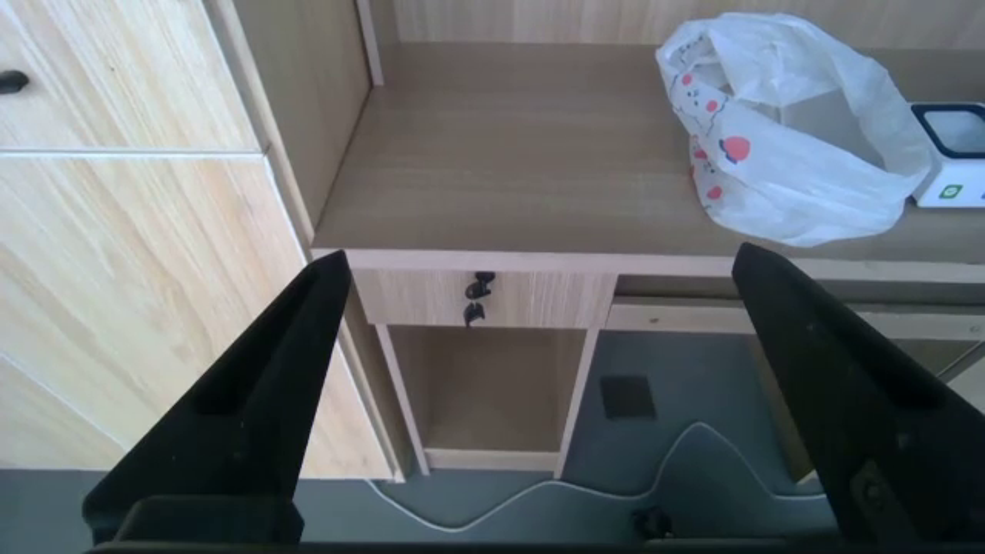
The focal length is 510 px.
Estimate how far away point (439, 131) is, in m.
0.589
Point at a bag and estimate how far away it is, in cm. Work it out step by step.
Location: (791, 108)
Edge pixels: (691, 156), (898, 92)
Apparent size = sqrt((898 - 691)^2 + (156 - 92)^2) = 217 px
Real size ≈ 23.1 cm
Distance from the camera = focal length * real size / apparent size = 510 * 23.1 / 217 = 54.3 cm
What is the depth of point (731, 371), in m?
1.099
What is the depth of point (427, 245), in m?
0.473
